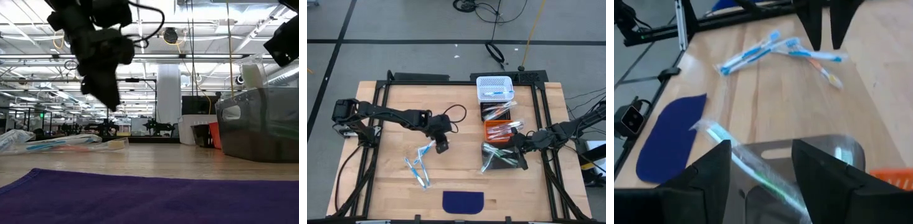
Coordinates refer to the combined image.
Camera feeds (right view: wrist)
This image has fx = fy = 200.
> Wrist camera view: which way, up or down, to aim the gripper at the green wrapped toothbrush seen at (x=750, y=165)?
down
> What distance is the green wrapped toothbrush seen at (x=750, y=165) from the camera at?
~20.5 centimetres
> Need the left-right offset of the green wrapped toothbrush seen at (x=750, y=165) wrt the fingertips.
left by 0.1 centimetres
